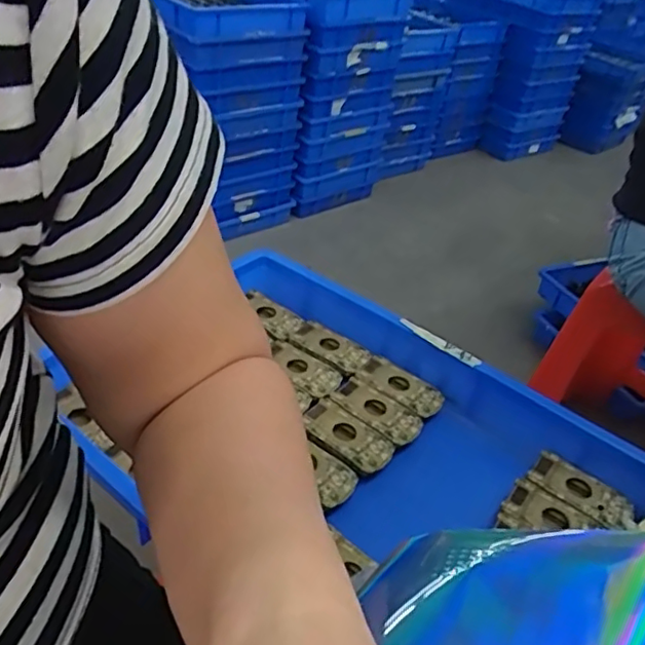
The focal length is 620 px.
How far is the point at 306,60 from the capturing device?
1.727m

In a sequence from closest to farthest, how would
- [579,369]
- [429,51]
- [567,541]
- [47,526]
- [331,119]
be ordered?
[567,541] < [47,526] < [579,369] < [331,119] < [429,51]

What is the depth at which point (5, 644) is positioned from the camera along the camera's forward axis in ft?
0.826

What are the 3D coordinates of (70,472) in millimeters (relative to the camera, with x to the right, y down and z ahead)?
(-132, 79, 326)

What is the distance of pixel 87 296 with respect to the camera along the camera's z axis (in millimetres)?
216

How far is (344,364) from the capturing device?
0.734m

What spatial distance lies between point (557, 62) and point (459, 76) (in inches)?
19.59

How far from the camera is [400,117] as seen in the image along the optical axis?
2.316 metres

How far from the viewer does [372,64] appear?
186.4 centimetres

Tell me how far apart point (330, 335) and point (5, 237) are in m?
0.613

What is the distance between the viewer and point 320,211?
2139mm

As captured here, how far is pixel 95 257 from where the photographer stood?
20.6cm

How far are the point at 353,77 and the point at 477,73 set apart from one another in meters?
0.790

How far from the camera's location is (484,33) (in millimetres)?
2289

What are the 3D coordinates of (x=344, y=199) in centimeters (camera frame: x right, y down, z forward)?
(7.6, -42.4, 215.4)

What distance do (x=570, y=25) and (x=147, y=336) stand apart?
2614mm

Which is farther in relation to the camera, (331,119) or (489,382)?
(331,119)

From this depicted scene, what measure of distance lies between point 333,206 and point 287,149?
303 mm

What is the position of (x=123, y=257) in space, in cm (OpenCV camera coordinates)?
(-6.8, -2.2, 21.2)

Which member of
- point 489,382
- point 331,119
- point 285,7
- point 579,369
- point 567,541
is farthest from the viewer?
point 331,119

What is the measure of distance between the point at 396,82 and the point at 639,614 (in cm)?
204.2

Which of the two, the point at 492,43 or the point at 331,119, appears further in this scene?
the point at 492,43

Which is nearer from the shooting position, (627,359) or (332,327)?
(332,327)
